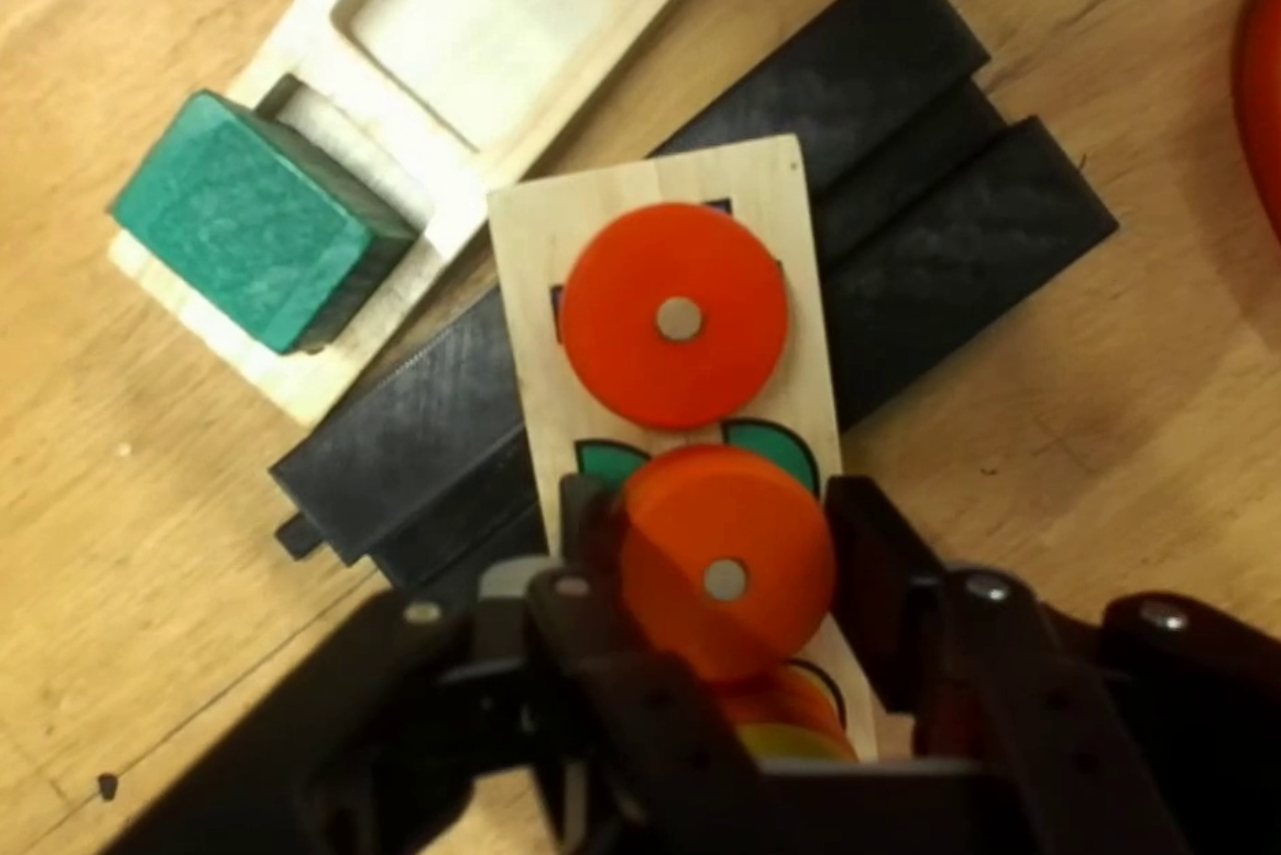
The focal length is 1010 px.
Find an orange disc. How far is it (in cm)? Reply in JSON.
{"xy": [672, 303], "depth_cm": 16.0}
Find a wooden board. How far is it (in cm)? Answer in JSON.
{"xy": [458, 29], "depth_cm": 19.8}
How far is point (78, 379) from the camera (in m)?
0.216
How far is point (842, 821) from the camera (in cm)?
8.9
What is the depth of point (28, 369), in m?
0.216
